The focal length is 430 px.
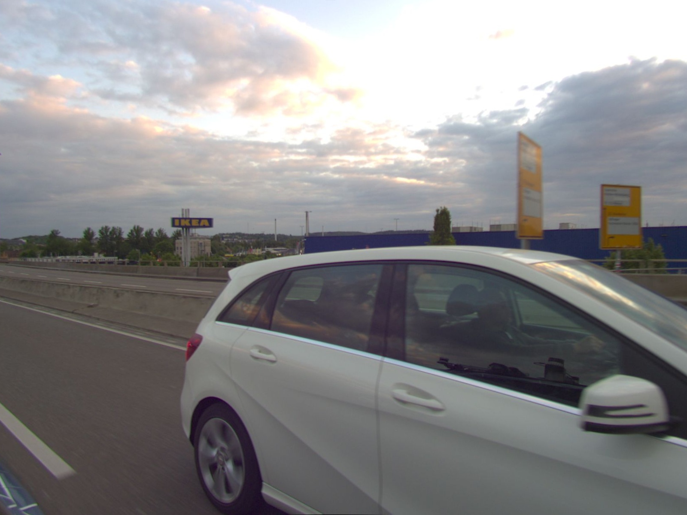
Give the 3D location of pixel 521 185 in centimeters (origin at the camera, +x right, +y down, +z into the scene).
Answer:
(600, -236, 1458)

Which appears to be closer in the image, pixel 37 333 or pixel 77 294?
pixel 37 333

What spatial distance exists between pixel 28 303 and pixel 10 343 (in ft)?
30.8

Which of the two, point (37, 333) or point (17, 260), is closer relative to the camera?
point (37, 333)

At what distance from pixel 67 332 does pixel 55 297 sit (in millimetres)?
8023

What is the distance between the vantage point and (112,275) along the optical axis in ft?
113

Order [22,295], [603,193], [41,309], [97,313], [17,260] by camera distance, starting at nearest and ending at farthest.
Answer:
[97,313] → [41,309] → [22,295] → [603,193] → [17,260]

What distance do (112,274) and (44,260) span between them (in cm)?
2388

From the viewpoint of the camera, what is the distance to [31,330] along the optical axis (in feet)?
30.2

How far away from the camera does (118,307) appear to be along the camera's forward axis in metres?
11.9

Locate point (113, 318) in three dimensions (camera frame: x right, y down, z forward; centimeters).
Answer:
(-577, 149, 1066)

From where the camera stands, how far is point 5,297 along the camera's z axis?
707 inches

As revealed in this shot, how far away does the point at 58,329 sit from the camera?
9476 mm

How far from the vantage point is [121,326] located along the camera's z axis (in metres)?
9.96

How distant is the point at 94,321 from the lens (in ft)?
35.5

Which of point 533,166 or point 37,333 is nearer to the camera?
point 37,333

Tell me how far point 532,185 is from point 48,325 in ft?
51.0

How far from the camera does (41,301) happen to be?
15426 millimetres

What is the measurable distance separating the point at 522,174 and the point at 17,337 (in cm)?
1552

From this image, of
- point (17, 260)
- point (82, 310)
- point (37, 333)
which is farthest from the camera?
point (17, 260)

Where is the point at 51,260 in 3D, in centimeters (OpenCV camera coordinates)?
(-3486, 36, 5039)

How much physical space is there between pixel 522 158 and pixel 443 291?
15.0 m

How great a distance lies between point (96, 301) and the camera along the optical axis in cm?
1295
